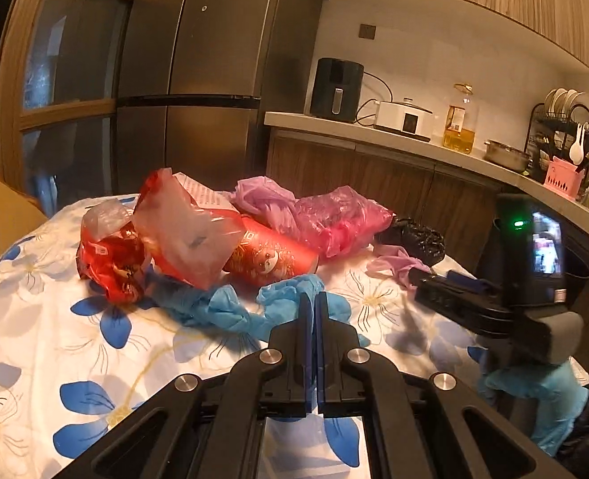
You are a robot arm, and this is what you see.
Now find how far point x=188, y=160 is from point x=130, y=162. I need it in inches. 13.9 inches
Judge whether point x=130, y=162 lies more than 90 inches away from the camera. No
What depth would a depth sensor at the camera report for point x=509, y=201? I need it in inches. 5.5 inches
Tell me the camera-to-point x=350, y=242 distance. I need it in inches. 11.9 inches
